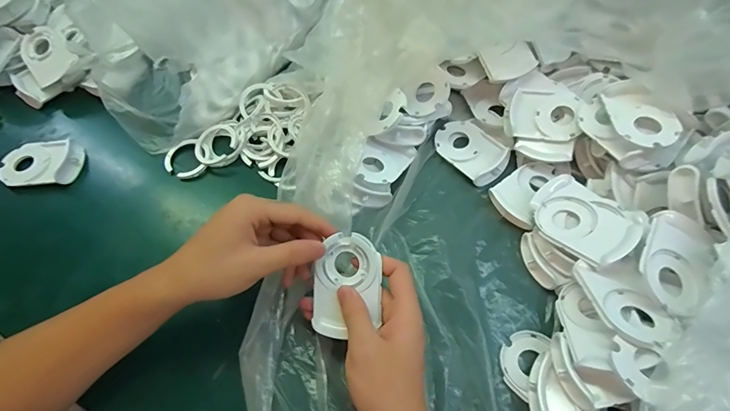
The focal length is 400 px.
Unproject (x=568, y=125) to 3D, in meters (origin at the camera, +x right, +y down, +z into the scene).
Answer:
(0.217, -0.085, 0.428)

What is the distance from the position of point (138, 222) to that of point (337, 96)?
24.7 centimetres

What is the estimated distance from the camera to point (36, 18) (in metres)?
0.518

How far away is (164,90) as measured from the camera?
505 millimetres

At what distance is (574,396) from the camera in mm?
307

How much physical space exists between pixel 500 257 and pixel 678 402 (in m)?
0.179

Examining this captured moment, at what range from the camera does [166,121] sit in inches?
18.76

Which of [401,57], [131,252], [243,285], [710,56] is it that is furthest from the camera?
[401,57]

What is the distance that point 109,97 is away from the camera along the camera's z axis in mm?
442

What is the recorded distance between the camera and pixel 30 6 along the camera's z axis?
50.8 centimetres

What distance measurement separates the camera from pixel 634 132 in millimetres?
378

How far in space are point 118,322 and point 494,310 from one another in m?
0.314

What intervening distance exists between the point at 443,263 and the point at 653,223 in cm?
17.7

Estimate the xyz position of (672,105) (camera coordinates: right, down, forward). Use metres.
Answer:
(0.299, -0.097, 0.390)

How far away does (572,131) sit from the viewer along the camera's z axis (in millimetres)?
423

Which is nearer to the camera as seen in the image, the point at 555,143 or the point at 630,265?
the point at 630,265

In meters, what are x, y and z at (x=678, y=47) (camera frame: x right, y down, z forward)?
(0.286, -0.144, 0.365)

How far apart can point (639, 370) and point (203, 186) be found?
1.421 feet

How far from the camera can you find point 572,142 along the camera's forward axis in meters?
0.424

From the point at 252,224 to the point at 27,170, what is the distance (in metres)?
0.319

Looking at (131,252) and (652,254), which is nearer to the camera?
(652,254)

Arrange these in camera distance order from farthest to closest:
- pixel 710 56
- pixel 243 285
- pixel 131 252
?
pixel 131 252 → pixel 710 56 → pixel 243 285
